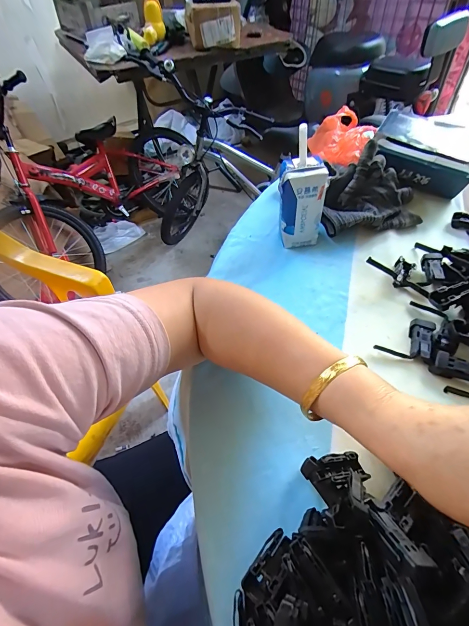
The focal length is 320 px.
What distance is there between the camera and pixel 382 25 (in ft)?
6.849

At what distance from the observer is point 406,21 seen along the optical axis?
6.629ft

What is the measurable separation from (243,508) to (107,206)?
176.5cm

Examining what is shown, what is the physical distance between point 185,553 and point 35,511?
30.2 centimetres

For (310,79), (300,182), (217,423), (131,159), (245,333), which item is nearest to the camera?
(245,333)

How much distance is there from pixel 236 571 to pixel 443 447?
0.541 ft

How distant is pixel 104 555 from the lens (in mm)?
221

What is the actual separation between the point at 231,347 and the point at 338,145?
17.50 inches

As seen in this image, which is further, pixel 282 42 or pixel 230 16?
pixel 282 42

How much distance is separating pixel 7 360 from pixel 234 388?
0.633 feet

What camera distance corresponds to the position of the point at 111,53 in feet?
4.093

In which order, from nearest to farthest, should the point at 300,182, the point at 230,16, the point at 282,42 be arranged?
the point at 300,182
the point at 230,16
the point at 282,42

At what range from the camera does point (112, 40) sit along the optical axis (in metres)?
1.264

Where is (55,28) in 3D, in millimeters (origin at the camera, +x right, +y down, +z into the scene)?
(-1048, -1662, 1827)

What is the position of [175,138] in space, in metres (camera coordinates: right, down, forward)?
(-0.363, -1.073, 1.946)

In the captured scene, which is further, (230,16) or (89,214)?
(89,214)

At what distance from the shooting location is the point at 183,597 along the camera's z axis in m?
0.402

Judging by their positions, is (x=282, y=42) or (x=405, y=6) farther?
(x=405, y=6)

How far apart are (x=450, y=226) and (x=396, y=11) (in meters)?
2.486

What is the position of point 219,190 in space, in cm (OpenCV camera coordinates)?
(-9.7, -81.0, 210.3)

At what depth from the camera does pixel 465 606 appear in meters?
0.162

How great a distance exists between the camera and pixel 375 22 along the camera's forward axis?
6.923ft

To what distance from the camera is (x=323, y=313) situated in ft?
1.187
